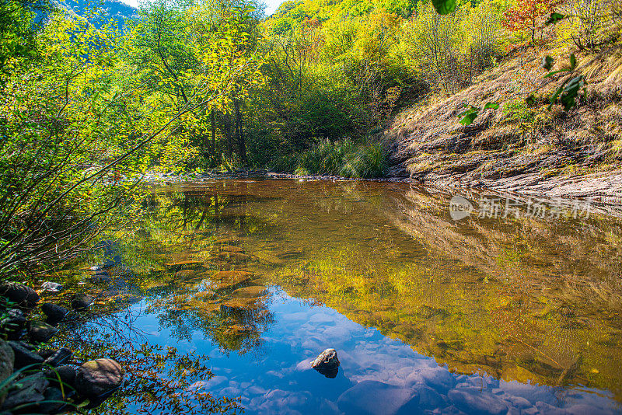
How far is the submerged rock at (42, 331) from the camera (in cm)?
310.4
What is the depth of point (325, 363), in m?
2.785
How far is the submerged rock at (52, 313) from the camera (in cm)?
348.4
